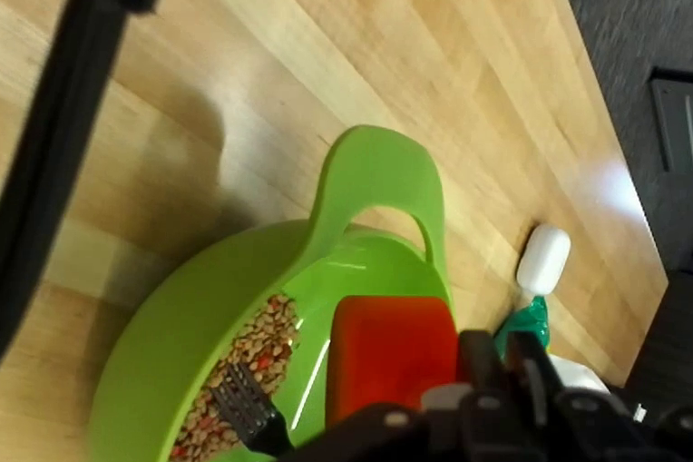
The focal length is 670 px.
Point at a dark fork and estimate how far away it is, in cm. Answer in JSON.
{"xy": [245, 407], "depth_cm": 33.3}
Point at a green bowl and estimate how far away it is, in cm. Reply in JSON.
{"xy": [134, 417], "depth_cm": 21.9}
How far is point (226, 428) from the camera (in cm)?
34.5
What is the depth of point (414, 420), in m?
0.120
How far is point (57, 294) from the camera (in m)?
0.261
